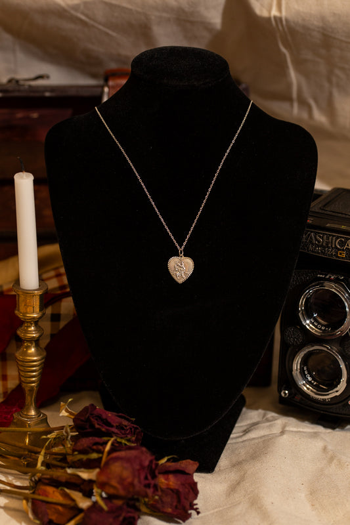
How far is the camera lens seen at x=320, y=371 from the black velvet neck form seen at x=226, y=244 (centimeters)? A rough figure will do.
12
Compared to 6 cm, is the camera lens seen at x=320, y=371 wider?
No
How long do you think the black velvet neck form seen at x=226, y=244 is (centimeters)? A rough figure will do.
27
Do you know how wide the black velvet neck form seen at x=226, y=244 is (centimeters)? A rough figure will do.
15
